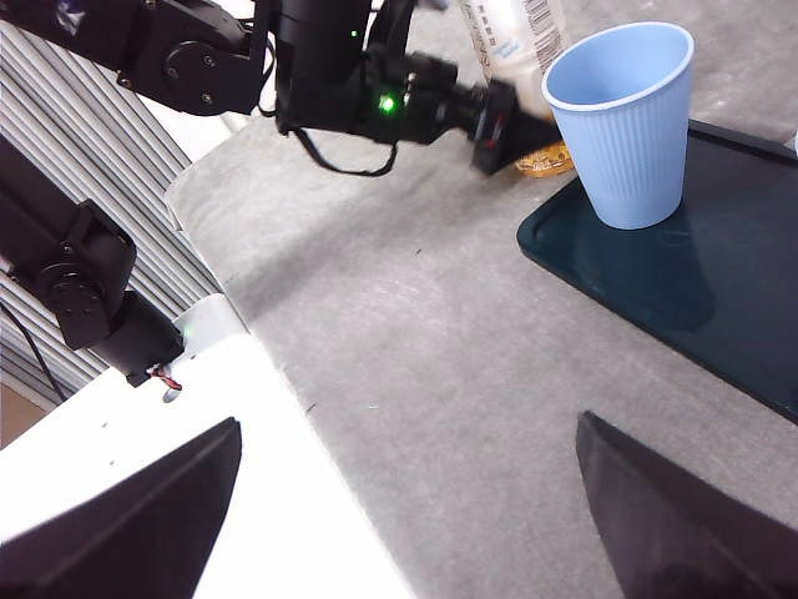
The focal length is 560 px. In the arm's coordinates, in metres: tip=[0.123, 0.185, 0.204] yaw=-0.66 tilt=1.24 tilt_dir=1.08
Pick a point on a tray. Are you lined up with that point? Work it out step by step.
Tray: pixel (698, 287)
Going straight down, the gripper lands: below the image
Gap right in the image ≈ 0.102 m
Gap up in the image ≈ 0.174 m
Image right, in the arm's axes = (cos(yaw), sin(yaw)) = (cos(-0.66), sin(-0.66)) = (0.790, -0.613)
Image up, in the arm's axes = (-sin(yaw), cos(yaw)) = (0.613, 0.790)
Move = gap right × image right + gap up × image up = 0.102 × (0.790, -0.613) + 0.174 × (0.613, 0.790) = (0.187, 0.075) m
New position = tip + move = (0.123, 0.185) + (0.187, 0.075) = (0.310, 0.260) m
Distance to move = √(0.187² + 0.075²) = 0.201 m
Lined up (within 0.02 m)? 0.201 ≥ 0.02, so no
